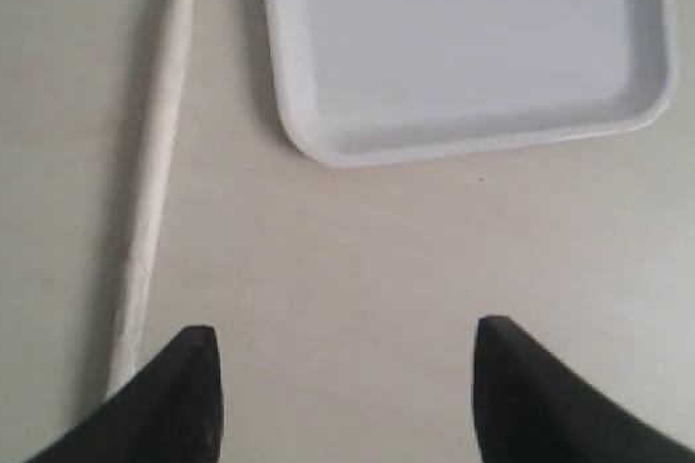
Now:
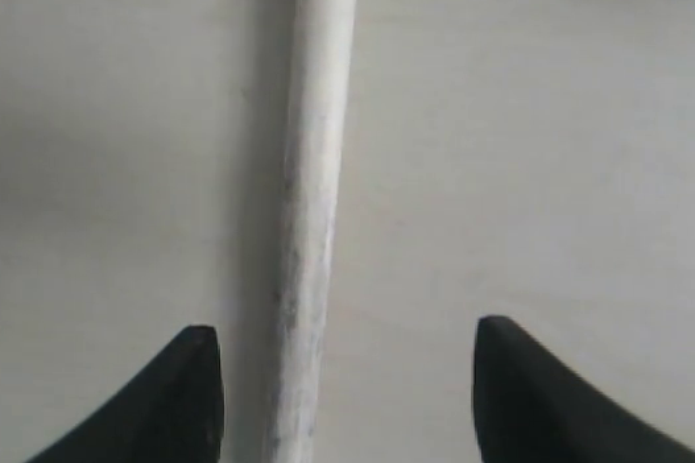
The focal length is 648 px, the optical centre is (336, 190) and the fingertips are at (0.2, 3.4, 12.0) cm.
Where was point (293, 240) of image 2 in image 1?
[126, 283]
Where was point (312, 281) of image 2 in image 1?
[135, 307]
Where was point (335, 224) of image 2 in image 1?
[151, 276]
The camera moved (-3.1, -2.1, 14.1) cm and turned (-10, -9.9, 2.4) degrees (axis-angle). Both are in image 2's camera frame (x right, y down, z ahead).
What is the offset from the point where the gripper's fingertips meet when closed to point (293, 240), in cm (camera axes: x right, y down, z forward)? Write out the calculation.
Match in image 1: (126, 283)
Lens distortion: small
Without the rotation = (126, 283) rotated by (10, 9.9, -2.4) degrees = (248, 174)
Disparity in y = 174 − 240 = -66 px
Pixels from centre = 174 − 190 = -16 px
Depth = (focal length × move down − pixels from centre × move ahead) / disparity = (648 × (-2.1) − (-16) × 14.1) / (-66) = (-1360.8 − (-225.6)) / (-66) = -1135.2 / (-66) = 17.2 cm
Right of the camera = (x − centre x) × depth / focal length = (293 − 336) × 17.2 / 648 = -1.1 cm
Down from the camera = (y − centre y) × depth / focal length = (240 − 190) × 17.2 / 648 = 1.3 cm
From the fingertips = (right, down, depth) − fingertips = (-1.1, 1.3, 17.2) − (0.2, 3.4, 12.0) = (-1.3, -2.1, 5.2) cm
Between the fingers? no
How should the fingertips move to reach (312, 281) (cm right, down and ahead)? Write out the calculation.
Match in image 1: (135, 307)
Lens distortion: small
Without the rotation = (135, 307) rotated by (10, 9.9, -2.4) degrees = (258, 196)
Disparity in y = 196 − 281 = -85 px
Pixels from centre = 196 − 190 = 6 px
Depth = (focal length × move down − pixels from centre × move ahead) / disparity = (648 × (-2.1) − 6 × 14.1) / (-85) = (-1360.8 − 84.6) / (-85) = -1445.4 / (-85) = 17.0 cm
Right of the camera = (x − centre x) × depth / focal length = (312 − 336) × 17.0 / 648 = -0.6 cm
Down from the camera = (y − centre y) × depth / focal length = (281 − 190) × 17.0 / 648 = 2.4 cm
From the fingertips = (right, down, depth) − fingertips = (-0.6, 2.4, 17.0) − (0.2, 3.4, 12.0) = (-0.8, -1.0, 5.0) cm
Between the fingers? no
